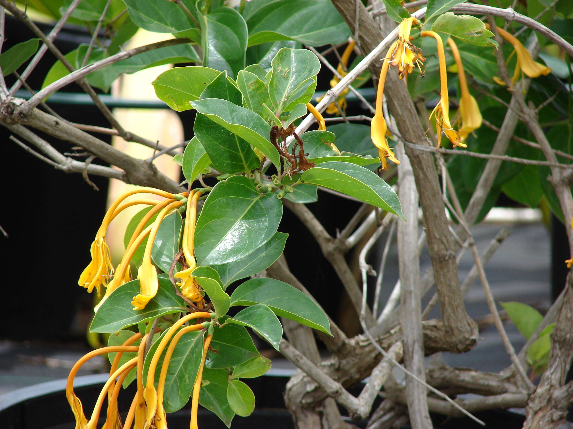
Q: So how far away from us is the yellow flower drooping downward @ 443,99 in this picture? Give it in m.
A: The camera is 0.62 metres from the yellow flower drooping downward @ 443,99.
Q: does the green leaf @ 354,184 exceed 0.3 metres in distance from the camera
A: yes
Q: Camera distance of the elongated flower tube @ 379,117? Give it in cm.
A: About 62 centimetres.
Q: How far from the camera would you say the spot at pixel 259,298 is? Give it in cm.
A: 69 centimetres.
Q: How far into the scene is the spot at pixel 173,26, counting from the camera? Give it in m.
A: Depth: 0.89 metres.
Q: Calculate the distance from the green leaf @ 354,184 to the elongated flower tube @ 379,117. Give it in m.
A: It comes to 0.06 metres.
